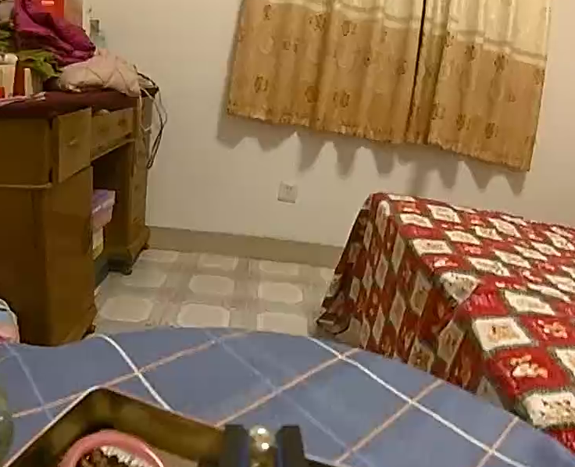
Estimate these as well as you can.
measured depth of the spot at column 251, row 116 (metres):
2.18
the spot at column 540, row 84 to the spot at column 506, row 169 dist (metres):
0.50
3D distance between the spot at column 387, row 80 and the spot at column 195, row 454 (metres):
2.09
